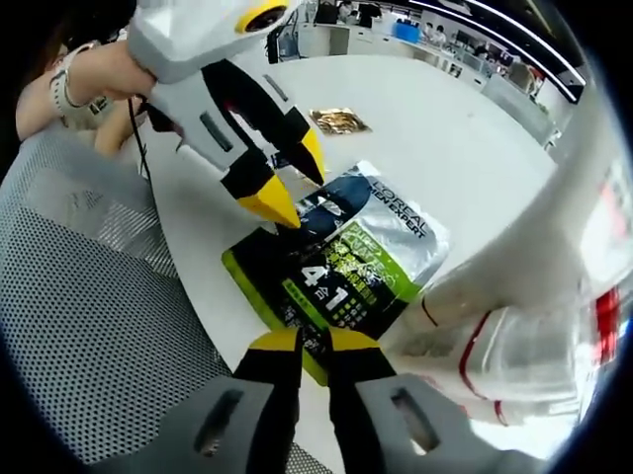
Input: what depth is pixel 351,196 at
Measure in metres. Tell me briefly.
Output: Measured from the camera, pixel 351,196 is 0.171 metres away.
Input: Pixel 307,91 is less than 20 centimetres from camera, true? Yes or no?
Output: no
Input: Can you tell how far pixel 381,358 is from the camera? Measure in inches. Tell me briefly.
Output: Measured from the camera, pixel 381,358 is 2.7 inches away.
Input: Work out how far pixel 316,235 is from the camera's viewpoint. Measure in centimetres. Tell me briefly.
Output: From the viewpoint of this photo, pixel 316,235 is 15.0 centimetres away.
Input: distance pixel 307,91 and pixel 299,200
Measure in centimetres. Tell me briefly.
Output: Pixel 307,91 and pixel 299,200 are 24.4 centimetres apart.
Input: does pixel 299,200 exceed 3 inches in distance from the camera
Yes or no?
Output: yes
